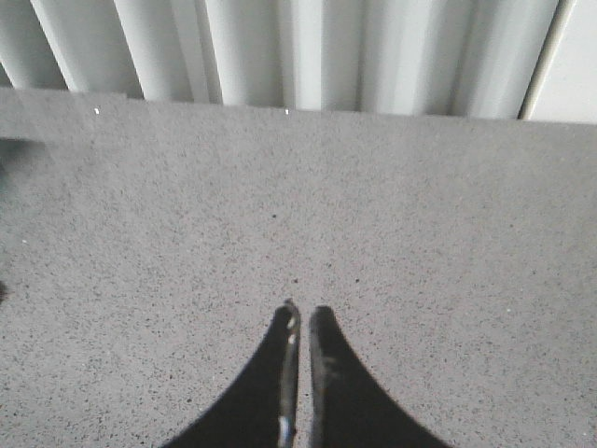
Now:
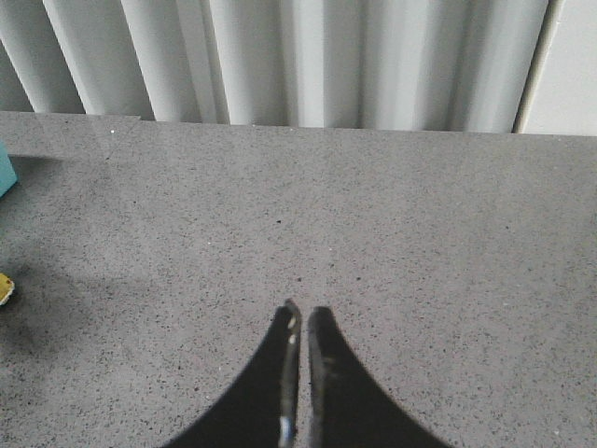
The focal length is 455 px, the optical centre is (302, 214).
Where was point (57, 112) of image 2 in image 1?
[37, 88]
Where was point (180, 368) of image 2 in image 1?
[172, 377]
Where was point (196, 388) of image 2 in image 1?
[188, 400]
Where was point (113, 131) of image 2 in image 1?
[97, 110]
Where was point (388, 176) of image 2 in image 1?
[388, 167]
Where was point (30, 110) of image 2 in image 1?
[8, 85]
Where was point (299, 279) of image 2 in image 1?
[296, 280]
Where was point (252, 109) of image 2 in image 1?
[245, 89]
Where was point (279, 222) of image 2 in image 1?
[274, 217]
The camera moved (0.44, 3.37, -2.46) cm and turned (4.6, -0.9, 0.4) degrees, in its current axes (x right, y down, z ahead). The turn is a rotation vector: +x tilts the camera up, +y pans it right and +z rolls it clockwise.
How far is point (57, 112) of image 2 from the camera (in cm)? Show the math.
Match in image 1: (37, 88)
Lens distortion: small
Without the rotation = (37, 88) rotated by (-4.6, 0.9, -0.4) degrees = (51, 129)
Shift in y = 129 - 112 = 17 px
Pixels from centre = 129 - 214 = -85 px
Depth = (focal length * move down - pixels from centre * move ahead) / shift = (455 * 3.37 - (-85) * (-2.46)) / 17 = (1533.35 - 209.1) / 17 = 1324.25 / 17 = 77.9 cm
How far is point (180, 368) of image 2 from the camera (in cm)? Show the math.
Match in image 1: (172, 377)
Lens distortion: small
Without the rotation = (172, 377) rotated by (-4.6, 0.9, -0.4) degrees = (177, 420)
Shift in y = 420 - 368 = 52 px
Pixels from centre = 420 - 214 = 206 px
Depth = (focal length * move down - pixels from centre * move ahead) / shift = (455 * 3.37 - 206 * (-2.46)) / 52 = (1533.35 - (-506.76)) / 52 = 2040.11 / 52 = 39.2 cm
